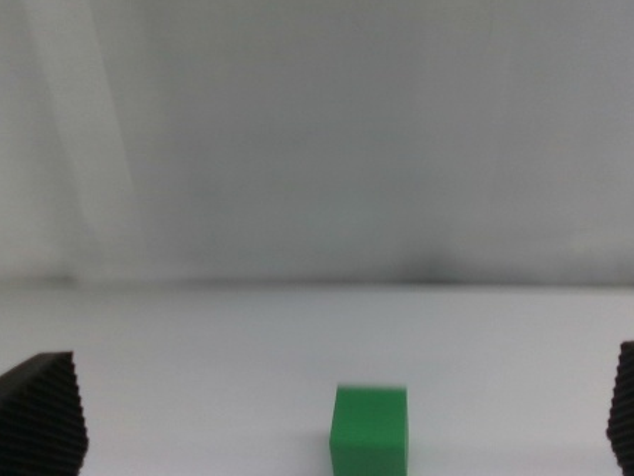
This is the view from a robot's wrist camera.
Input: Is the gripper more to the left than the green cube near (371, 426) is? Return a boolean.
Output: True
